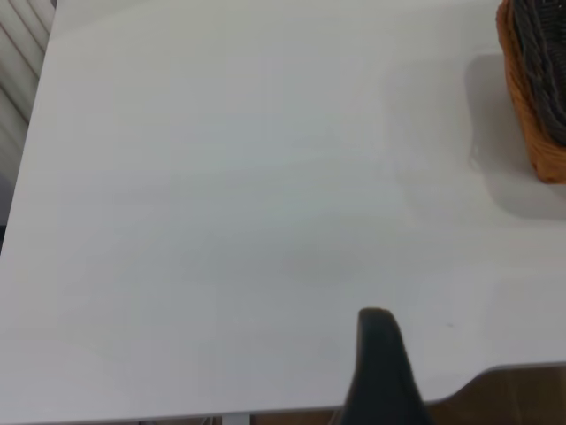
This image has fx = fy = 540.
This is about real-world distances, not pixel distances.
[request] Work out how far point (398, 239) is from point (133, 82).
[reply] 0.352 meters
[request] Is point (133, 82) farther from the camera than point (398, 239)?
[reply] Yep
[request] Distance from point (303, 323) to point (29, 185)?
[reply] 0.323 meters
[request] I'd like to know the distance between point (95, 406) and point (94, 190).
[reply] 0.216 meters
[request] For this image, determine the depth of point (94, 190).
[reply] 0.563 meters
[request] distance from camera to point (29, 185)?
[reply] 0.571 meters
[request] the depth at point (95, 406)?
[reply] 0.464 meters
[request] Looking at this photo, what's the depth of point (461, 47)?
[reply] 0.626 meters
